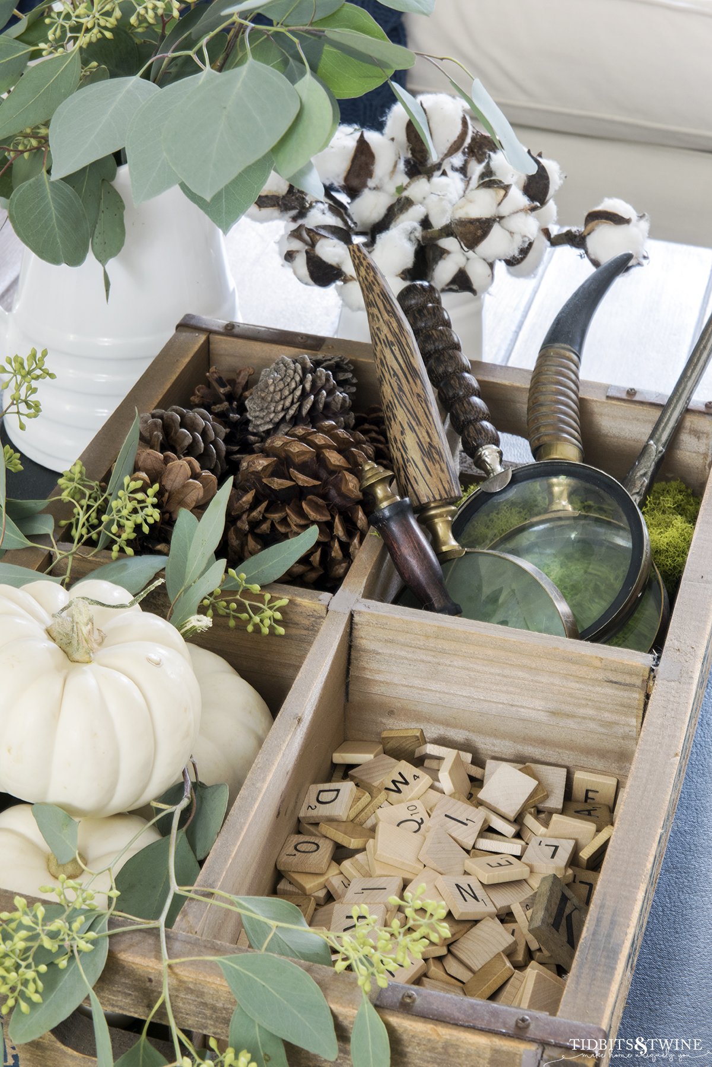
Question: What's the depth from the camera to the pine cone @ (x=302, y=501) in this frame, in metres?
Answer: around 0.718 metres

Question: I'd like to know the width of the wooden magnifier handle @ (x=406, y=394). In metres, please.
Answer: around 0.023 metres

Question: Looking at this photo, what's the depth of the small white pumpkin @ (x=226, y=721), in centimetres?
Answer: around 65.4 centimetres

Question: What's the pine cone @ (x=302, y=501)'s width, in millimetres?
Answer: around 71 millimetres

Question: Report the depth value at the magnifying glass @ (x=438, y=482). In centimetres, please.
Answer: around 72.2 centimetres

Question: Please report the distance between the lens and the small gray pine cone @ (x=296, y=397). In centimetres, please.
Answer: around 76.4 centimetres

